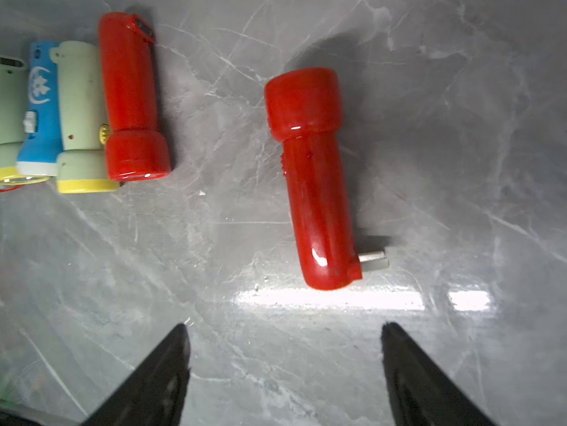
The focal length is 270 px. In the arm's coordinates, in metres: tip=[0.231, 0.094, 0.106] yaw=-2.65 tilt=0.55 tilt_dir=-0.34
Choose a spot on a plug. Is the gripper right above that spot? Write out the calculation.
Plug: at (374, 261)
Where the gripper would land: (323, 273)
Offset right in the image ~ 0.026 m
Offset up in the image ~ 0.000 m
Image right, in the arm's axes = (cos(yaw), sin(yaw)) = (cos(-2.65), sin(-2.65)) = (-0.882, -0.472)
Image up, in the arm's axes = (-sin(yaw), cos(yaw)) = (0.472, -0.882)
Move = offset right * image right + offset up * image up = 0.026 * (-0.882, -0.472) + 0.000 * (0.472, -0.882) = (-0.023, -0.012) m
Goal = tip + move = (0.231, 0.094) + (-0.023, -0.012) = (0.208, 0.082) m
Length of the move = sqrt((-0.023)**2 + (-0.012)**2) = 0.026 m
Lined up (within 0.02 m)? 0.026 >= 0.02, so no
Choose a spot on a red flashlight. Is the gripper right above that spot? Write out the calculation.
Red flashlight: at (314, 185)
Where the gripper would land: (323, 273)
Offset right in the image ~ -0.006 m
Offset up in the image ~ 0.048 m
Image right, in the arm's axes = (cos(yaw), sin(yaw)) = (cos(-2.65), sin(-2.65)) = (-0.882, -0.472)
Image up, in the arm's axes = (-sin(yaw), cos(yaw)) = (0.472, -0.882)
Move = offset right * image right + offset up * image up = -0.006 * (-0.882, -0.472) + 0.048 * (0.472, -0.882) = (0.028, -0.040) m
Goal = tip + move = (0.231, 0.094) + (0.028, -0.040) = (0.259, 0.054) m
Length of the move = sqrt(0.028**2 + (-0.040)**2) = 0.049 m
Lined up (within 0.02 m)? 0.049 >= 0.02, so no
